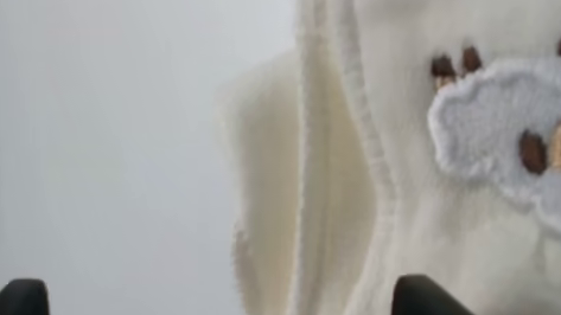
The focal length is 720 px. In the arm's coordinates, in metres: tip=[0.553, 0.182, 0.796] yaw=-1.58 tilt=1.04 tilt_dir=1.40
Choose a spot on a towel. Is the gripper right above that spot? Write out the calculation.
Towel: at (410, 210)
Going straight down, the gripper lands at: (398, 240)
Gap right in the image ≈ 0.002 m
Gap up in the image ≈ 0.007 m
Image right, in the arm's axes = (cos(yaw), sin(yaw)) = (cos(-1.58), sin(-1.58)) = (-0.009, -1.000)
Image up, in the arm's axes = (-sin(yaw), cos(yaw)) = (1.000, -0.009)
Move = gap right × image right + gap up × image up = 0.002 × (-0.009, -1.000) + 0.007 × (1.000, -0.009) = (0.007, -0.002) m
Target = tip + move = (0.553, 0.182) + (0.007, -0.002) = (0.560, 0.180) m
Distance to move = √(0.007² + (-0.002)²) = 0.007 m
Lined up (within 0.02 m)? 0.007 < 0.02, so yes
